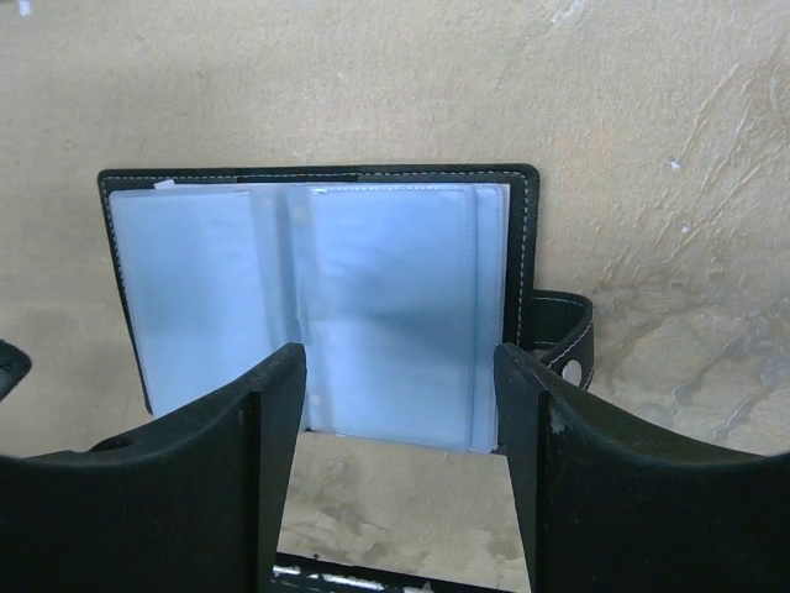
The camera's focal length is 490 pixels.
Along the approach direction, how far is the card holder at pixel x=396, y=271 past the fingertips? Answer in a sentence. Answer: Along the gripper's pointing direction, the card holder at pixel x=396, y=271 lies ahead of the fingertips by 3 cm.
